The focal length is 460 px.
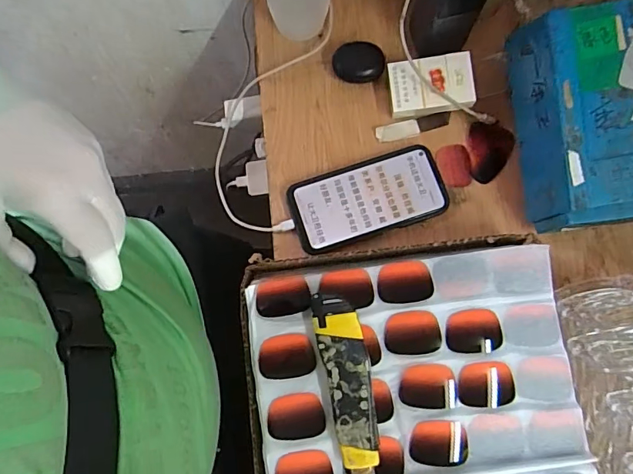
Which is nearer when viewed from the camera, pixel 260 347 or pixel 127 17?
pixel 260 347

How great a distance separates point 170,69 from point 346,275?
1.753 ft

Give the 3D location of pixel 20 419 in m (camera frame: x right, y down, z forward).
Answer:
(-0.141, 0.087, 0.220)

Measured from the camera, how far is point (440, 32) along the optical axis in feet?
1.68

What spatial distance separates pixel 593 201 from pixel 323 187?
0.26 m

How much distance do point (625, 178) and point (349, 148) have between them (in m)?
0.27

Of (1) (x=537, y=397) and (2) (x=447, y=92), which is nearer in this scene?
(1) (x=537, y=397)

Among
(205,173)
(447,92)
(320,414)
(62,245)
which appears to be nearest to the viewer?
(62,245)

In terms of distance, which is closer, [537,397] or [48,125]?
[48,125]

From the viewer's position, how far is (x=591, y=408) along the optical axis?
0.44m

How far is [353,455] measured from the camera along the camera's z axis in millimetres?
377

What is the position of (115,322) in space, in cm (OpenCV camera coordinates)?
(-13.6, 5.8, 31.4)

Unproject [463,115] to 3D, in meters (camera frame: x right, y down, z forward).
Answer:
(0.169, -0.140, 0.530)

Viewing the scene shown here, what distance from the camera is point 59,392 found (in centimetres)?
24.7

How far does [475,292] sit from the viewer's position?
40.9cm

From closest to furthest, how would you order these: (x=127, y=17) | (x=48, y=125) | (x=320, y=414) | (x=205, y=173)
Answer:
(x=48, y=125), (x=320, y=414), (x=127, y=17), (x=205, y=173)

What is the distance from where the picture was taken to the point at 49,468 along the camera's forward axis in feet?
0.77

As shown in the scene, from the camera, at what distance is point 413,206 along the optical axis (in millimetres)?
498

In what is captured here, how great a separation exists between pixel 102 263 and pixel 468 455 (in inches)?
12.85

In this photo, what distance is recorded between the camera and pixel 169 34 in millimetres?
678

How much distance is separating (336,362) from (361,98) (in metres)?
0.31

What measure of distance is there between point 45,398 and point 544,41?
0.47 meters

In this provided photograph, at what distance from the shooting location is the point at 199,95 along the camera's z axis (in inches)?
32.87
